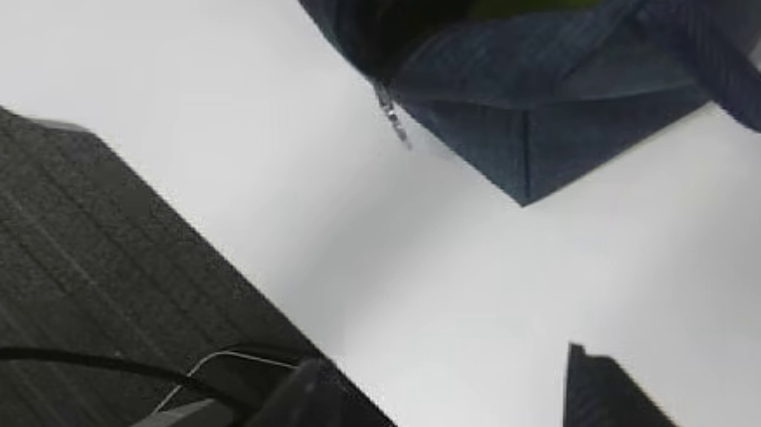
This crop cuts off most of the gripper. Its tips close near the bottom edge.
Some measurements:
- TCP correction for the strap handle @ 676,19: right 6.5 cm, up 3.1 cm
